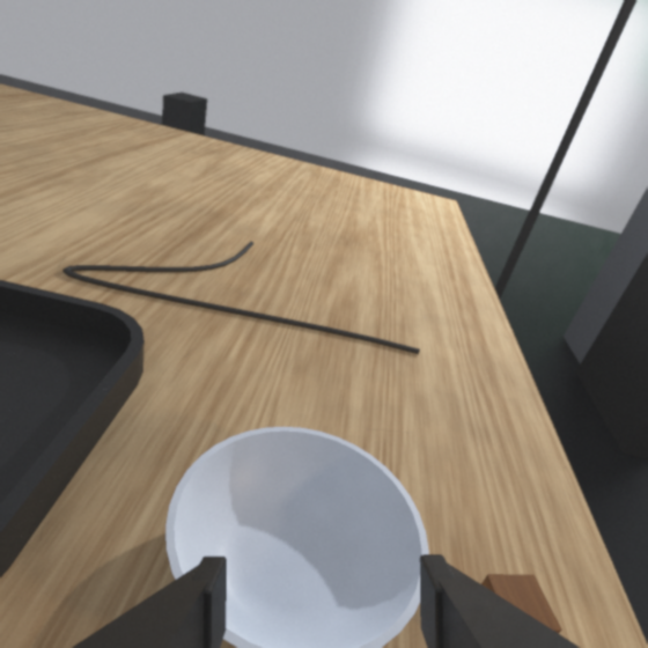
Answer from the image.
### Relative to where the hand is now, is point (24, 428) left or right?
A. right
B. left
B

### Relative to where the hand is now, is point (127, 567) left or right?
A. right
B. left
B

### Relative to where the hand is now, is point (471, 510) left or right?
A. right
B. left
A

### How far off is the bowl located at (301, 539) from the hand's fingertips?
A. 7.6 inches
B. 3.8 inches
B

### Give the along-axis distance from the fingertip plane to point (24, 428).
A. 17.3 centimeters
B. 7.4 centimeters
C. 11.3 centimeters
C

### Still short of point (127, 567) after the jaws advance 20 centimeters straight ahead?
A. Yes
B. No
B

